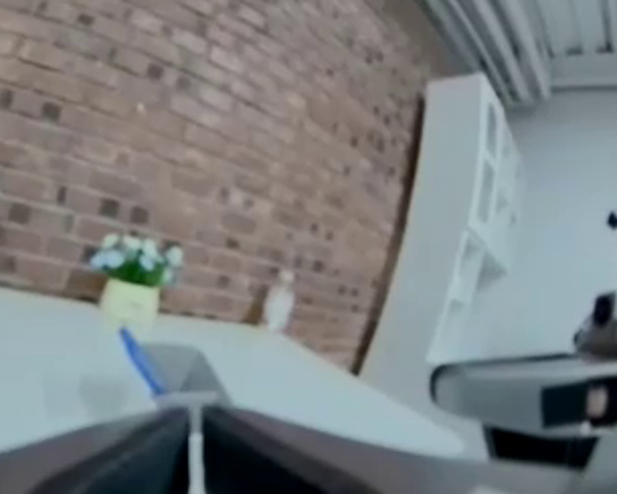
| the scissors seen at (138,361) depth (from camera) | 0.209 m. |
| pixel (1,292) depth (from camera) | 0.374 m. |
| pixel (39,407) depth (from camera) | 0.201 m. |
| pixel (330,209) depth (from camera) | 1.066 m. |
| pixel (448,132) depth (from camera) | 1.274 m. |
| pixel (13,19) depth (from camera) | 0.341 m. |
